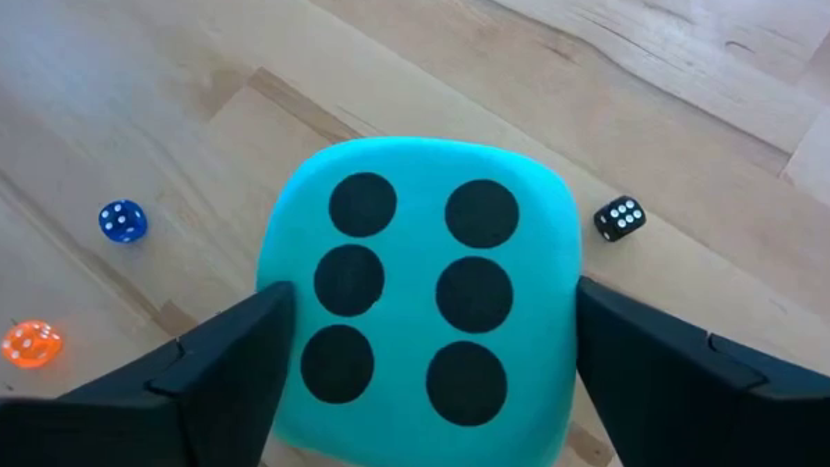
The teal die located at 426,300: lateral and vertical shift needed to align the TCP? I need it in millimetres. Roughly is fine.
4 mm left; 5 mm up
